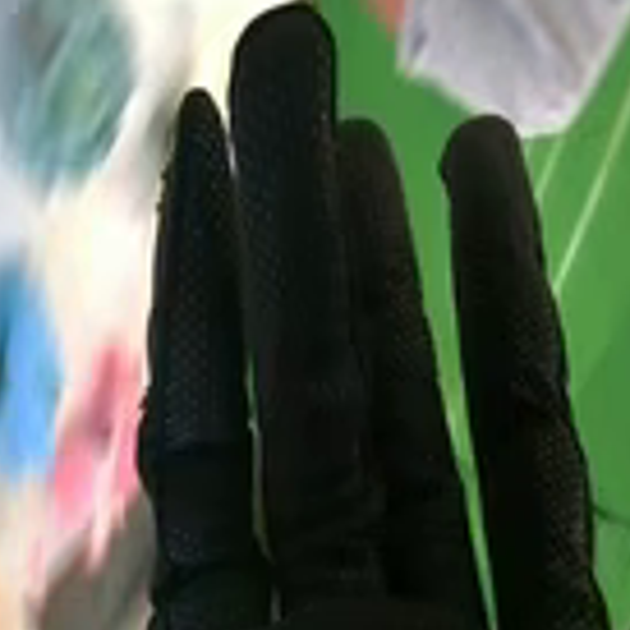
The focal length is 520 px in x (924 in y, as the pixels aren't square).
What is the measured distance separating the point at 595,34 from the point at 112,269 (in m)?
0.633

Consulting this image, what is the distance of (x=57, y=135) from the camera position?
0.670ft

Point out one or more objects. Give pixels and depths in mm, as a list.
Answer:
- pink flower (98, 448): 316 mm
- blue flower (20, 370): 206 mm
- teal flower (75, 75): 208 mm

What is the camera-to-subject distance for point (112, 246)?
0.270 meters

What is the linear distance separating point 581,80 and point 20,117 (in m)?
0.676

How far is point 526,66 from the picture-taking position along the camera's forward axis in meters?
0.681

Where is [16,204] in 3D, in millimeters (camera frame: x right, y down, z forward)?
(-108, -22, 209)

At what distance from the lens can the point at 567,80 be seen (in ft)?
2.211

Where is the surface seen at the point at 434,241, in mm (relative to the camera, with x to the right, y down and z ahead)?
(250, -86, 1063)

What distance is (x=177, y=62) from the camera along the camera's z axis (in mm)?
269

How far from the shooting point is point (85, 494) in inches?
12.55

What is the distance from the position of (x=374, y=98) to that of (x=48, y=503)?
2.808 feet

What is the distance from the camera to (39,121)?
20.3 cm

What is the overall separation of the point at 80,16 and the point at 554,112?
0.643 meters

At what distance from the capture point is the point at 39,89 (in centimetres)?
20.0
